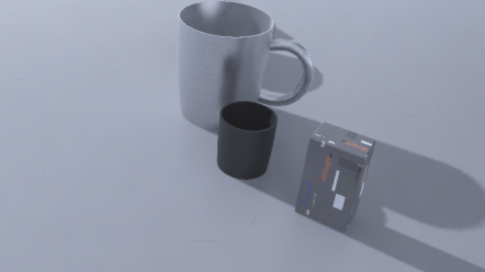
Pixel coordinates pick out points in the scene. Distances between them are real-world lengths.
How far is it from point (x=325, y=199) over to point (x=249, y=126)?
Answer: 9.5 cm
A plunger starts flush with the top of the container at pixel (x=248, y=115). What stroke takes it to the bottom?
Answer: 3.8 cm
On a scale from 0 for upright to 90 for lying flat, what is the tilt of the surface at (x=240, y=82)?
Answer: 4 deg
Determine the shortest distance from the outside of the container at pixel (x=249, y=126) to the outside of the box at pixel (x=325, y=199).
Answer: 3.5 cm
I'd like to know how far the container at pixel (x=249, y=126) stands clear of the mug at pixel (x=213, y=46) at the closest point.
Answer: 2.0 cm
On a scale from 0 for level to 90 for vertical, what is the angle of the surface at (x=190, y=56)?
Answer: 88 deg
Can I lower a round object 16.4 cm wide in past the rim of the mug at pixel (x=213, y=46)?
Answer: no
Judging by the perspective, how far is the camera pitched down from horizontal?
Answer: 34 deg
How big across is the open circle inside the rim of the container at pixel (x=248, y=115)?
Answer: 4.1 cm
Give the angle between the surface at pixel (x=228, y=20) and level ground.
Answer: 89 deg
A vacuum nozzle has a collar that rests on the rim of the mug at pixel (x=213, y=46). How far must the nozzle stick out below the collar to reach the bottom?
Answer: 8.7 cm
